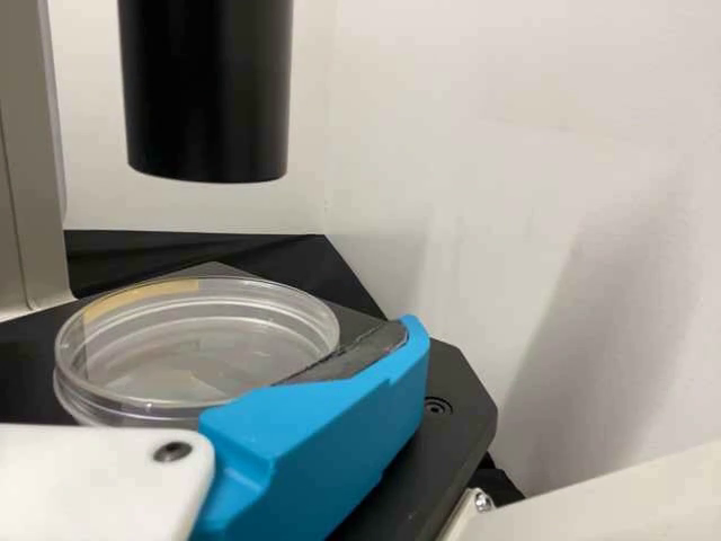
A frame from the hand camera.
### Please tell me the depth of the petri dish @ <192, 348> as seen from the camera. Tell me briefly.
In this image, the depth of the petri dish @ <192, 348> is roughly 19.0 cm.

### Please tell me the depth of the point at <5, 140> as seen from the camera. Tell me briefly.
In this image, the depth of the point at <5, 140> is roughly 21.5 cm.

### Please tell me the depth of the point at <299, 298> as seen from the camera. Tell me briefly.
In this image, the depth of the point at <299, 298> is roughly 20.5 cm.

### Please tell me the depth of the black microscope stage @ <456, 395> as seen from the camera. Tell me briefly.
In this image, the depth of the black microscope stage @ <456, 395> is roughly 16.9 cm.

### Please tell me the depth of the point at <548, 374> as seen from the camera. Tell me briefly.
In this image, the depth of the point at <548, 374> is roughly 34.0 cm.

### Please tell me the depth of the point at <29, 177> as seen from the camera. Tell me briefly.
In this image, the depth of the point at <29, 177> is roughly 22.7 cm.

